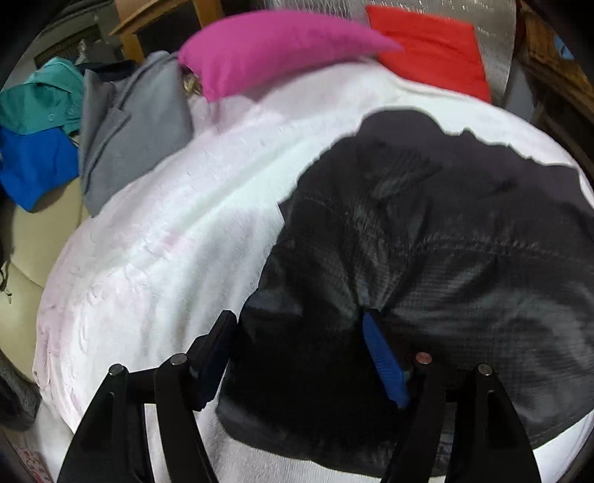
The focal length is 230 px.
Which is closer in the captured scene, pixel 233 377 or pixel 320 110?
pixel 233 377

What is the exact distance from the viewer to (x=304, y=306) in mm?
109

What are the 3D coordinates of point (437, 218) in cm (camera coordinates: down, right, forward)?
(-2.2, 8.4, 11.7)

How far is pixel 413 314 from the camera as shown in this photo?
0.098 m

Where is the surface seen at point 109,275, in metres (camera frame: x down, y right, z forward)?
(0.026, -0.231, 0.208)

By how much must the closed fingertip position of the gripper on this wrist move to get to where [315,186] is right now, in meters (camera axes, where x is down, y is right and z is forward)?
(-0.080, 0.012, 0.015)

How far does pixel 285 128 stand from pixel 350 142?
6.86 inches

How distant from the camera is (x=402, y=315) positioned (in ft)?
0.327

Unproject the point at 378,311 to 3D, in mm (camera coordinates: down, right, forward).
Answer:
(27, 39, 103)

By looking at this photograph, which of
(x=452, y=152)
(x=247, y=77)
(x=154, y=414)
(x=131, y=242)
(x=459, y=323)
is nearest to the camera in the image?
(x=459, y=323)

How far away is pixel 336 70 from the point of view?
0.329 m

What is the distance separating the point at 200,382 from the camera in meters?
0.064

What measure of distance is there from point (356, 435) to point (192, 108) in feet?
1.828

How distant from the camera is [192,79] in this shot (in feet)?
1.100

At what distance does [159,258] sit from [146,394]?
17.2 centimetres

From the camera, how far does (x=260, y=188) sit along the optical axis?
228 mm

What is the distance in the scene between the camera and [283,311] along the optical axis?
109 mm

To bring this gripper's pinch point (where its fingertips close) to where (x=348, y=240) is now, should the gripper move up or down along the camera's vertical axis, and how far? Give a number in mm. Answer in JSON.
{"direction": "up", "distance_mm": 42}

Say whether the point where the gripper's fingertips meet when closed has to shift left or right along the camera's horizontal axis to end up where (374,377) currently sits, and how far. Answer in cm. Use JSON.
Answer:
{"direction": "right", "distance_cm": 3.5}

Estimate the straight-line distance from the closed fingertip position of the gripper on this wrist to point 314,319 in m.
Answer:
0.026

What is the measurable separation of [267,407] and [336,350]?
4.2 centimetres

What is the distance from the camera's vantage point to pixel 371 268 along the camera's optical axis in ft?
0.372

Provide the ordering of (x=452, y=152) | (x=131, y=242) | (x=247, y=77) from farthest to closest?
(x=247, y=77)
(x=131, y=242)
(x=452, y=152)

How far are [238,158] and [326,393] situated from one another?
278 millimetres

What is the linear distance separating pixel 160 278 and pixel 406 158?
237 millimetres

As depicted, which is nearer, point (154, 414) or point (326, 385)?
point (326, 385)
